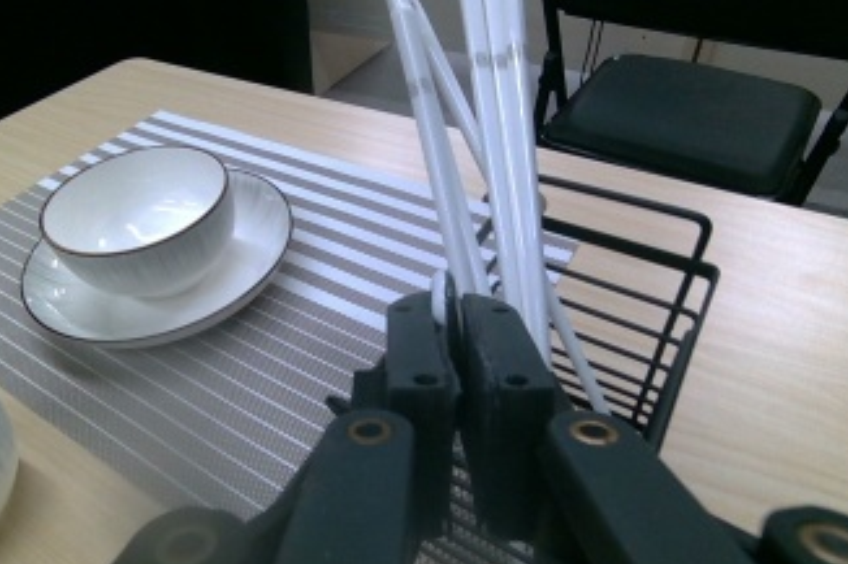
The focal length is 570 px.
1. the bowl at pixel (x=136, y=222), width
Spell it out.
Eleven centimetres
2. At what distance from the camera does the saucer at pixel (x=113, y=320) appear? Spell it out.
Thirty-seven centimetres
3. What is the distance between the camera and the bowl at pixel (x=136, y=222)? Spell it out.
Thirty-eight centimetres
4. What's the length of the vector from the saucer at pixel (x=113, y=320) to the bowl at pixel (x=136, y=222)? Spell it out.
Seven centimetres
